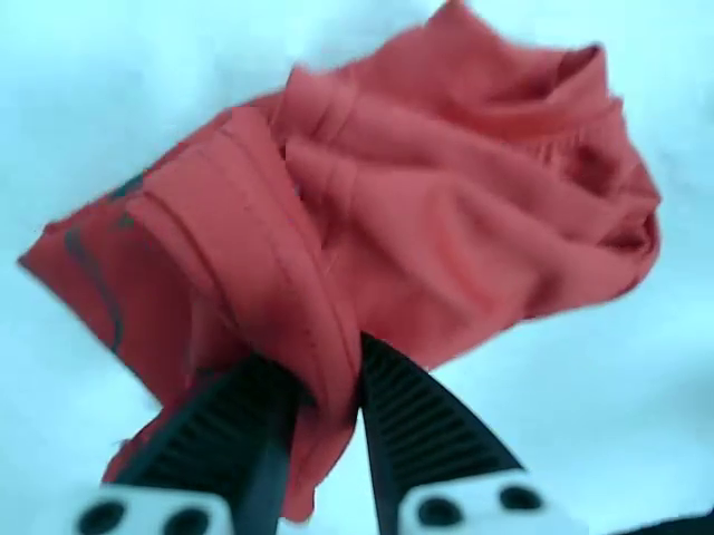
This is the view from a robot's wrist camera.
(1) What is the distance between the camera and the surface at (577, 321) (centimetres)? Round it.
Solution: around 19 cm
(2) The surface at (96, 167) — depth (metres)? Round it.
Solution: around 0.16 m
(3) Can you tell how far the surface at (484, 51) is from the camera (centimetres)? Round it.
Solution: around 13 cm
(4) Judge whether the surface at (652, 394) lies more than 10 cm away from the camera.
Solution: yes
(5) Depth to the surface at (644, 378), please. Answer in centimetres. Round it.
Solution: around 21 cm
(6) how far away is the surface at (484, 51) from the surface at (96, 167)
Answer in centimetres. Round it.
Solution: around 12 cm
